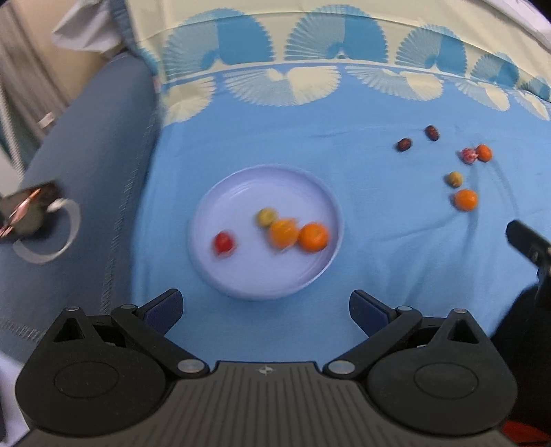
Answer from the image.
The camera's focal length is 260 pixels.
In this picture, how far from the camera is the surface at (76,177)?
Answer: 0.269 meters.
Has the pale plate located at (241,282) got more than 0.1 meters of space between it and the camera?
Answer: Yep.
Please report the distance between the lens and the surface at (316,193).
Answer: 0.353 meters.
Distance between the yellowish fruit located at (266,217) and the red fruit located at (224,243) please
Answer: 0.065 meters.
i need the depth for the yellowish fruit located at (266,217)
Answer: 0.334 meters.
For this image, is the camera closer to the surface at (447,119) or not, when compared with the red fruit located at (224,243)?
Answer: Nope.
